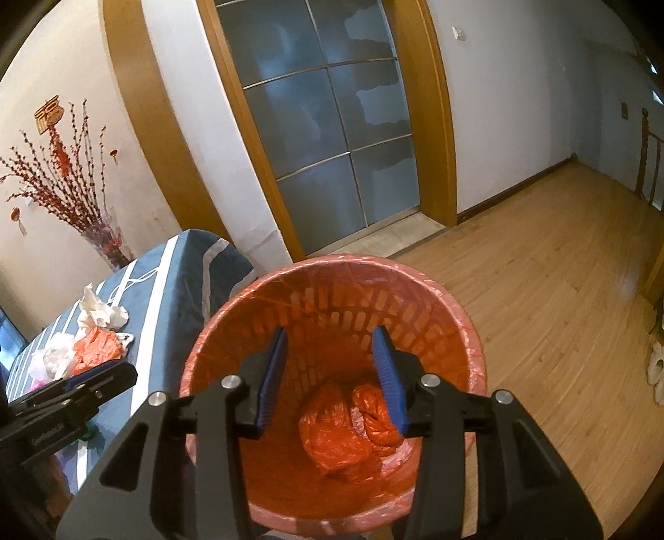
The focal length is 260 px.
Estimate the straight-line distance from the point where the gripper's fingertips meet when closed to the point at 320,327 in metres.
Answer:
0.221

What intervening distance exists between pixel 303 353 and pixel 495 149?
5.784 feet

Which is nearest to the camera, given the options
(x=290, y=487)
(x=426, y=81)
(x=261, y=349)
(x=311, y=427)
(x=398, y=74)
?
(x=290, y=487)

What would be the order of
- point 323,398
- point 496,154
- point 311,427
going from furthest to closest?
point 496,154 > point 323,398 > point 311,427

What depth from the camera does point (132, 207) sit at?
2.421 ft

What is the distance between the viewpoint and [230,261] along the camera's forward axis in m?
0.617

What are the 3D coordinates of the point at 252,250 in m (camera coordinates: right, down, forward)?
(-0.332, -0.089, 1.054)

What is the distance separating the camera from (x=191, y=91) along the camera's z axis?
2.035 ft

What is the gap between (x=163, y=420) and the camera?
0.174ft

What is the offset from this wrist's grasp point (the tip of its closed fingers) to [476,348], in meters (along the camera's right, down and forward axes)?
(0.109, 0.022, 0.035)

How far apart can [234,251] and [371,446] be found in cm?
53.8

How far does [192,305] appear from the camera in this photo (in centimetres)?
35.9

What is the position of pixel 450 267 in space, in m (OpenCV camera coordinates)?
(0.627, -0.022, 1.237)

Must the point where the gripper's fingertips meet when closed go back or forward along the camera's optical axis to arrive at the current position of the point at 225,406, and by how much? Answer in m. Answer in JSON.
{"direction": "back", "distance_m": 0.066}

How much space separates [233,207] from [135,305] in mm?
672

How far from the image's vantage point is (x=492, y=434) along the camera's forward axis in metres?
0.052

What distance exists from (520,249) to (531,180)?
107.2 cm

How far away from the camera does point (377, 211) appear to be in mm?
1566

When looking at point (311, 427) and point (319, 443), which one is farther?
point (311, 427)

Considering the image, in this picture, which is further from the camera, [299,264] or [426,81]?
[426,81]

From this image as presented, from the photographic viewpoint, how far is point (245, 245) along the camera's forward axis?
1.031 metres

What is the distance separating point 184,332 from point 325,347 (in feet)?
0.663

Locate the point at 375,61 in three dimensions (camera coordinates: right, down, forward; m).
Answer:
(0.244, -1.143, 1.024)

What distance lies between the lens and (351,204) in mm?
1470

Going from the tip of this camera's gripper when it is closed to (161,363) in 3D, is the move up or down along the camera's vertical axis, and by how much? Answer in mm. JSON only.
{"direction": "down", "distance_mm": 65}

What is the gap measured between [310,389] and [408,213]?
151.5cm
